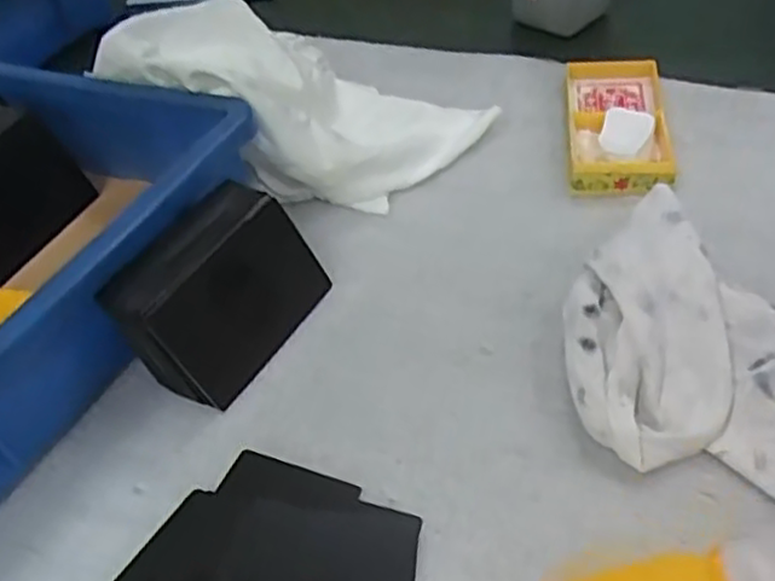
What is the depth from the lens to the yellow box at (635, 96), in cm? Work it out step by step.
Edges: (620, 60), (620, 194)
Real span across the view ~ 7.5 cm
Span in the image = 194 - 60 = 134 px
Focal length ~ 770 px
Distance = focal length * real span / span in the image = 770 * 7.5 / 134 = 43.1 cm
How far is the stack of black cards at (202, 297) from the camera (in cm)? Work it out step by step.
Edges: (145, 367), (297, 229)
Real span across the view ~ 9.1 cm
Span in the image = sqrt((297 - 145)**2 + (367 - 229)**2) = 205 px
Distance = focal length * real span / span in the image = 770 * 9.1 / 205 = 34.2 cm
